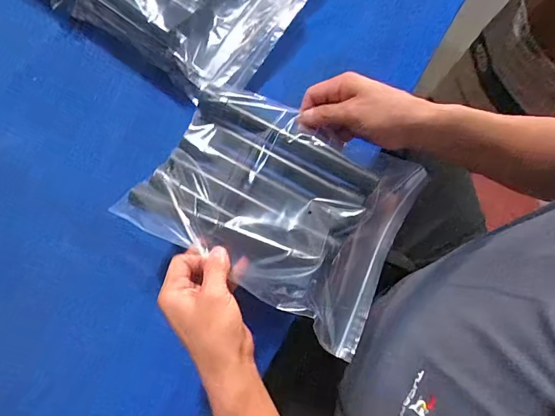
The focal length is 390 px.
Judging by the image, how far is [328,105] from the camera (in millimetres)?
419

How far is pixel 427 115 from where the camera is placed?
400 mm

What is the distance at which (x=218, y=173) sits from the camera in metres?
0.465

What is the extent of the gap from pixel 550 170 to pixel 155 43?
0.510 m

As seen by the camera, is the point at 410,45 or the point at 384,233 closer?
the point at 384,233

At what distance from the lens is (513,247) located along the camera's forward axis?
323 mm

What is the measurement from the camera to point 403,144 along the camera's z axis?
43.1 cm

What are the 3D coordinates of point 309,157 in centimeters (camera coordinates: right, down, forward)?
(3.6, -5.7, 43.8)

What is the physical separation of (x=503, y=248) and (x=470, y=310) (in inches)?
3.18

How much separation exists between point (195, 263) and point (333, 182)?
6.74 inches

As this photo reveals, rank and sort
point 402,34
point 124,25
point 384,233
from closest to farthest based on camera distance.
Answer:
1. point 384,233
2. point 124,25
3. point 402,34

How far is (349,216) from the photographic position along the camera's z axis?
0.414 meters

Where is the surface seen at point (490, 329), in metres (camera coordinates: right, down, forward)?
(0.137, 0.079, 0.253)

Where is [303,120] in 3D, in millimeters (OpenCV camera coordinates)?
(29, -98, 437)

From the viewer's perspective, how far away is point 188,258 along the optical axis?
388mm

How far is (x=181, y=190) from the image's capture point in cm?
44.4

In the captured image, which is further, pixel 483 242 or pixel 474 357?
pixel 483 242

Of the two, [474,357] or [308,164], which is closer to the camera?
[474,357]

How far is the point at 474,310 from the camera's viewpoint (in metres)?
0.287

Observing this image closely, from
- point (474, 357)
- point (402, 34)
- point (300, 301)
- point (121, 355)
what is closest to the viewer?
point (474, 357)

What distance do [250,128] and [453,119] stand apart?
0.219 meters

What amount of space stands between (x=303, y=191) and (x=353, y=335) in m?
0.164

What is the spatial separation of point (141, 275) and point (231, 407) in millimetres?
242
